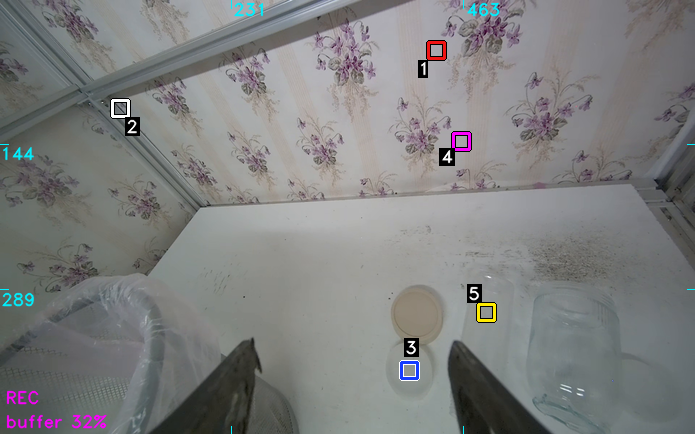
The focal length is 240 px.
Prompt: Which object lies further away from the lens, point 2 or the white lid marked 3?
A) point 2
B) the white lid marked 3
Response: A

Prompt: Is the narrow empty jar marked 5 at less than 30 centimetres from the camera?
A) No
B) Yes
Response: A

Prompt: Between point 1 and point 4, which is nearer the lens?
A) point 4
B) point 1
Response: B

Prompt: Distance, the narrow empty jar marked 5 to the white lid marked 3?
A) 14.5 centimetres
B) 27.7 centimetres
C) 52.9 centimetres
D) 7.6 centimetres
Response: A

